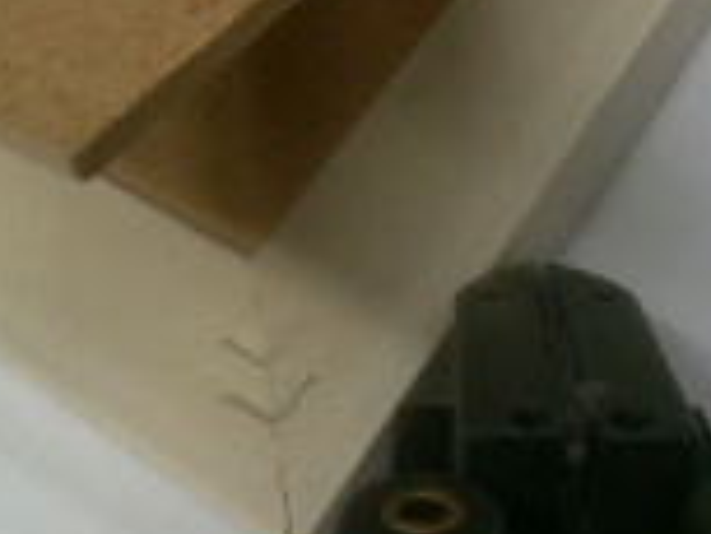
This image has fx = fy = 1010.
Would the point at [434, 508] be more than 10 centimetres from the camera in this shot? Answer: No.
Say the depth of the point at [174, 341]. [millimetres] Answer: Approximately 113 millimetres.
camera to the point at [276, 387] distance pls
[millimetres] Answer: Roughly 104 millimetres from the viewpoint.
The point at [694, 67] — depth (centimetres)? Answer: About 12.3 centimetres from the camera.
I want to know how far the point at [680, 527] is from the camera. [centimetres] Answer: The camera is 7.0 centimetres from the point at [680, 527].
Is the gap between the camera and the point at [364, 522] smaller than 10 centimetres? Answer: Yes.
